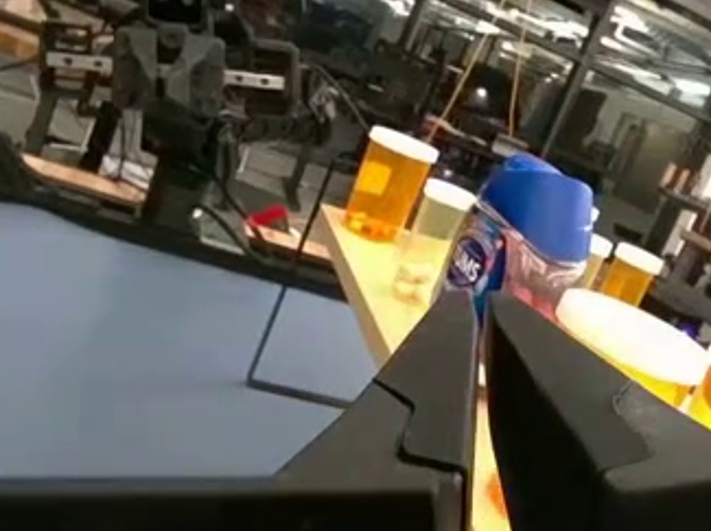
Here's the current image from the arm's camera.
Q: Tell me how long the blue cap at <543, 202> is, end to end. [inches] Just the number.
A: 2.0
